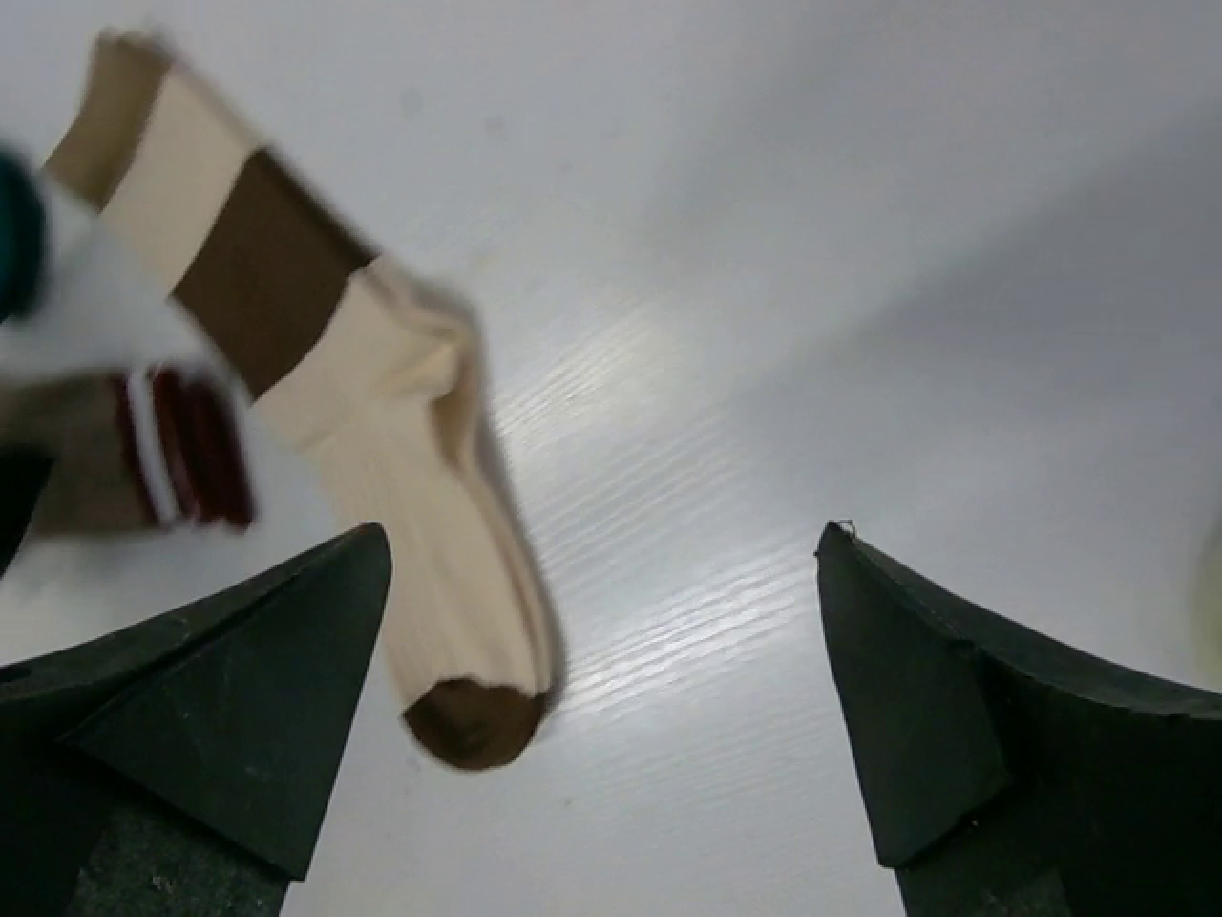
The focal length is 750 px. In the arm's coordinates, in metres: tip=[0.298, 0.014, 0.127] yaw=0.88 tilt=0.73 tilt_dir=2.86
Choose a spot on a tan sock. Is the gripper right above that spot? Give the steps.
Tan sock: pixel (358, 373)
Going straight down, the gripper lands at: (733, 436)
Gap right in the picture ≈ -0.153 m
Gap up in the picture ≈ 0.017 m
Picture right, in the arm's axes = (cos(yaw), sin(yaw)) = (cos(0.88), sin(0.88)) = (0.637, 0.771)
Picture up, in the arm's axes = (-sin(yaw), cos(yaw)) = (-0.771, 0.637)
Move = gap right * picture right + gap up * picture up = -0.153 * (0.637, 0.771) + 0.017 * (-0.771, 0.637) = (-0.111, -0.107) m
Goal = tip + move = (0.298, 0.014) + (-0.111, -0.107) = (0.187, -0.093) m
Distance to move = sqrt((-0.111)^2 + (-0.107)^2) = 0.154 m
Lined up (within 0.02 m)? 0.154 >= 0.02, so no
